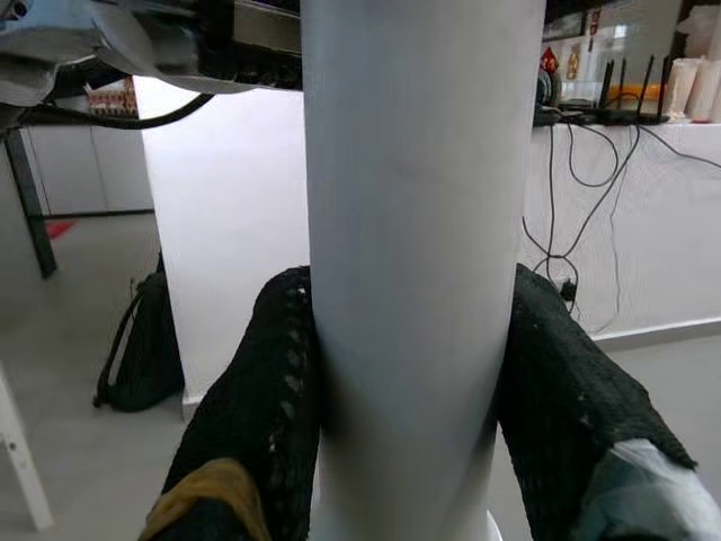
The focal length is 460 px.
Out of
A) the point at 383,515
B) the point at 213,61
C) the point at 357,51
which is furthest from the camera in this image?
the point at 213,61

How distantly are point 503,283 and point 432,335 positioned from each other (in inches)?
0.53

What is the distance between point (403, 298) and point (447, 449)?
0.093ft

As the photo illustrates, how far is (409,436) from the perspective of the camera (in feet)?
0.239

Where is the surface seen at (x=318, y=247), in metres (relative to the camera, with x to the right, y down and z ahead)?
(-0.007, -0.003, 0.070)

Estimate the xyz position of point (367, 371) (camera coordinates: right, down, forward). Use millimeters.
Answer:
(1, 16, 70)

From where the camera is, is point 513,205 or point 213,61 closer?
point 513,205

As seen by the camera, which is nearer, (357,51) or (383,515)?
(357,51)

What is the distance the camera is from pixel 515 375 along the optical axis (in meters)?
0.073

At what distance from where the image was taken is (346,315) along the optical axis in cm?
6.9

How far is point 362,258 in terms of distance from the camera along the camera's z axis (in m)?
0.065

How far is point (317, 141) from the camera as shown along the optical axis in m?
0.066

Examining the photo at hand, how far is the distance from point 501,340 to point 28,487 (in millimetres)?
1138

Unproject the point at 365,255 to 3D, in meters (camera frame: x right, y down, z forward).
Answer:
(0.001, -0.002, 0.064)

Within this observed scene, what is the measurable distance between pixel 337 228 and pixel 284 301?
21mm

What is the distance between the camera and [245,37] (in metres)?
0.101

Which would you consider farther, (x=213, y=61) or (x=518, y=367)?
(x=213, y=61)

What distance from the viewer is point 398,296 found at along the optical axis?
0.212 ft

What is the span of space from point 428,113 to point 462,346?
33 millimetres

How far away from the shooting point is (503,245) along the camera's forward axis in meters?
0.066

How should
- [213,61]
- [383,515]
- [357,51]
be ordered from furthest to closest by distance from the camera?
[213,61]
[383,515]
[357,51]

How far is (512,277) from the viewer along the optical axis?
7.1 centimetres
